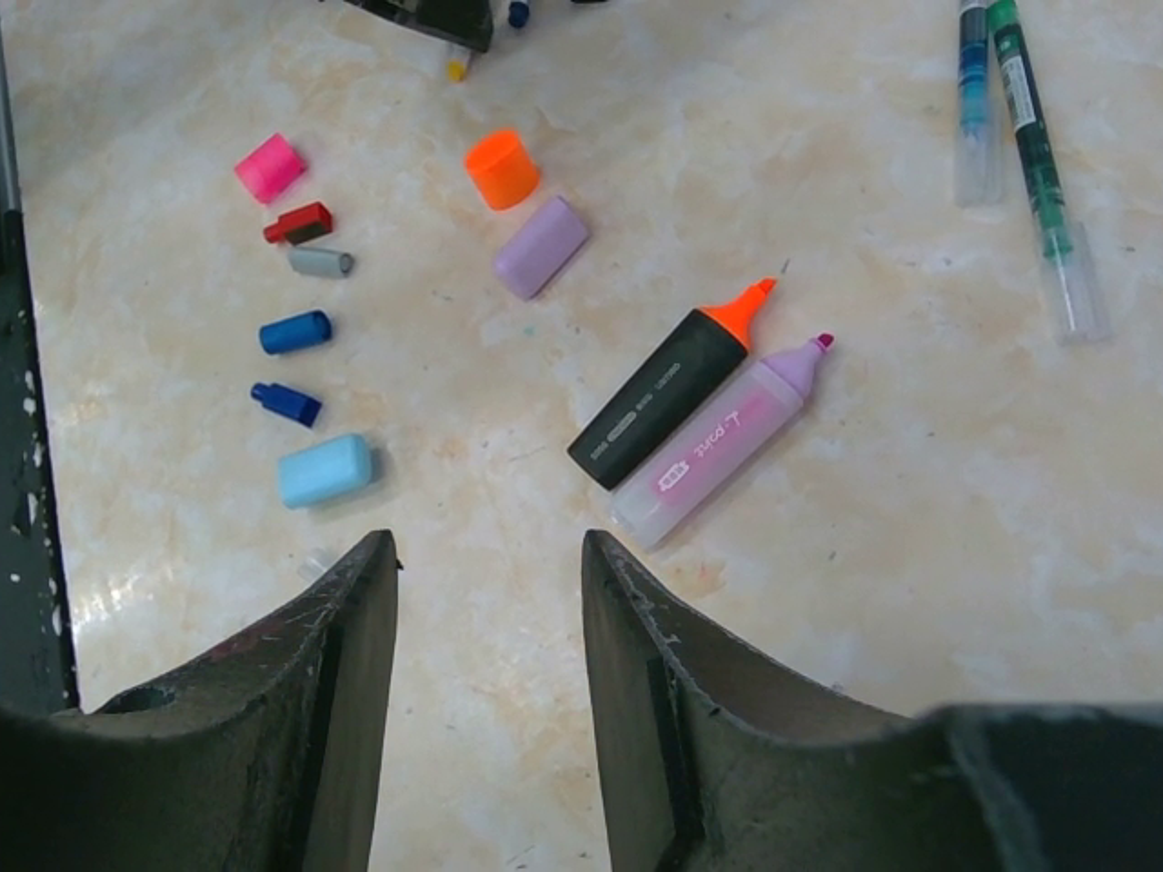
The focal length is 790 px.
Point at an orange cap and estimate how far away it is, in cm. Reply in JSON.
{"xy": [502, 171], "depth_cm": 33.5}
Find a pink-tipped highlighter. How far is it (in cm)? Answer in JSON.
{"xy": [764, 395], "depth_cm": 27.8}
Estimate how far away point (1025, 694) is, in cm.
23.8
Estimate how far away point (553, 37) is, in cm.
37.8
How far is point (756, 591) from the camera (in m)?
0.273
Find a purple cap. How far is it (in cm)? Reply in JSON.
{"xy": [546, 244], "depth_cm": 32.5}
